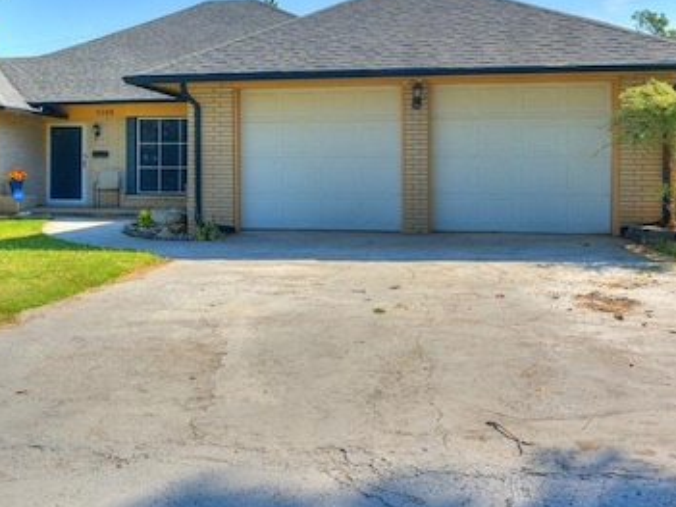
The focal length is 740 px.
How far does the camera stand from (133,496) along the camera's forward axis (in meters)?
3.14

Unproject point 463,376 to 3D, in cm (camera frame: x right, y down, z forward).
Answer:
(78, 77, 486)

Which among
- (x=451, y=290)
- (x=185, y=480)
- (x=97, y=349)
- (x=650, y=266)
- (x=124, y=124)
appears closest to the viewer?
(x=185, y=480)

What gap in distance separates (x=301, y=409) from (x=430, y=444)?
0.82 meters

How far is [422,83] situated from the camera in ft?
40.3

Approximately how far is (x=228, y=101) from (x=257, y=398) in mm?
9081

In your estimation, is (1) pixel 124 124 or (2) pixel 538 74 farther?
(1) pixel 124 124

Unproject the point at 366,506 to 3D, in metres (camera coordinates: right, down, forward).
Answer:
(0.11, 1.01, 3.08)

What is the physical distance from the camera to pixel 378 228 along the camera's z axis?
12838mm

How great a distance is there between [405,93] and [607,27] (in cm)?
348

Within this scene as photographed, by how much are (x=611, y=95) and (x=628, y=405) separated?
8985 millimetres

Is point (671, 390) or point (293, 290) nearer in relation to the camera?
point (671, 390)

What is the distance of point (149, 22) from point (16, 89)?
4705 mm

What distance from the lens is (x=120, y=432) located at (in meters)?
3.87

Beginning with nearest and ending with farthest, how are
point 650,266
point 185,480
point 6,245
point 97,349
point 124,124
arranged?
point 185,480
point 97,349
point 650,266
point 6,245
point 124,124

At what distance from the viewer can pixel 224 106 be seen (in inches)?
499

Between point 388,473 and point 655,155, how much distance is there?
399 inches

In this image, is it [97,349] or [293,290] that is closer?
[97,349]

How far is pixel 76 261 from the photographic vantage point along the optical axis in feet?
30.7

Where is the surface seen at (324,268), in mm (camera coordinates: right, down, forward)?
(-182, 179, 9109)

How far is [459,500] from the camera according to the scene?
10.3 feet

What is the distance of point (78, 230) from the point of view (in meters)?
13.5

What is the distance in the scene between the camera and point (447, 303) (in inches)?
279
